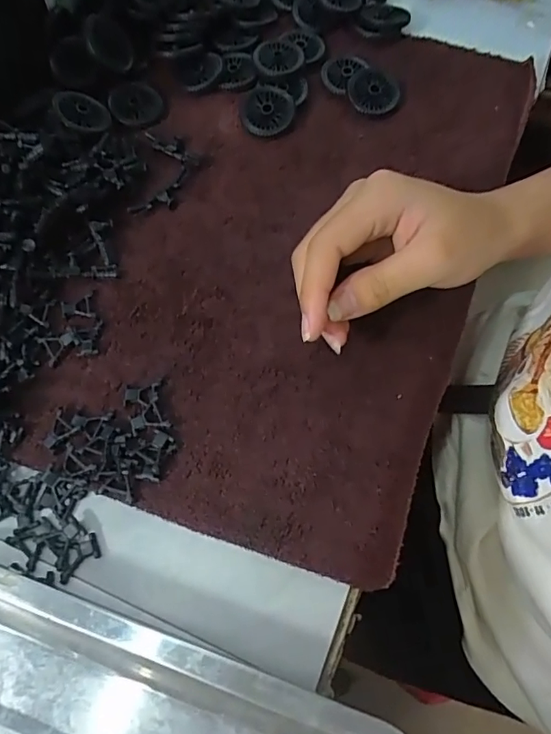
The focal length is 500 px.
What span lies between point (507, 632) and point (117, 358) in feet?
1.03

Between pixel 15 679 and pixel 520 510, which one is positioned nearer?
pixel 15 679

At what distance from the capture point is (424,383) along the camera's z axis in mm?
278

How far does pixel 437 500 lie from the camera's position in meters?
0.40

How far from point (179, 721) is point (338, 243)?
22.0 cm

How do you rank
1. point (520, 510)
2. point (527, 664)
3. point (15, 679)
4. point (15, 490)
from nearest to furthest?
1. point (15, 679)
2. point (15, 490)
3. point (520, 510)
4. point (527, 664)

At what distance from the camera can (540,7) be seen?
0.40 metres

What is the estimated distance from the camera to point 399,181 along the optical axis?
0.24 m

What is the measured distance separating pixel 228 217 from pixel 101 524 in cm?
19.3

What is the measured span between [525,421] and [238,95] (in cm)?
29.1

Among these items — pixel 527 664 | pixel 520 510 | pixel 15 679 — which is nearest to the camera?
pixel 15 679

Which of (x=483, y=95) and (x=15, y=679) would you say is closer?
(x=15, y=679)

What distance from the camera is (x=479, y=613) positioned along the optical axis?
35.0 cm

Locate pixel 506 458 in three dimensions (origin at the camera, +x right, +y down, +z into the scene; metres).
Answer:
(0.147, 0.058, 0.320)

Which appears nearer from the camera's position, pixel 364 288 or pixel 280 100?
pixel 364 288

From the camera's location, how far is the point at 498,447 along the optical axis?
32.9cm

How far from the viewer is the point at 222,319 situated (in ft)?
0.95

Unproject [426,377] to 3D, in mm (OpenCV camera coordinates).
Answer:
(84, 6, 279)

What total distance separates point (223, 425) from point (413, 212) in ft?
0.46

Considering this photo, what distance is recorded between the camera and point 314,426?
0.862 feet

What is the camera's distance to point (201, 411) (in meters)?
0.27

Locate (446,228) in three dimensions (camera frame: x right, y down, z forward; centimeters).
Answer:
(8.1, -6.5, 23.7)

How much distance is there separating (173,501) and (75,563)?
0.05 metres
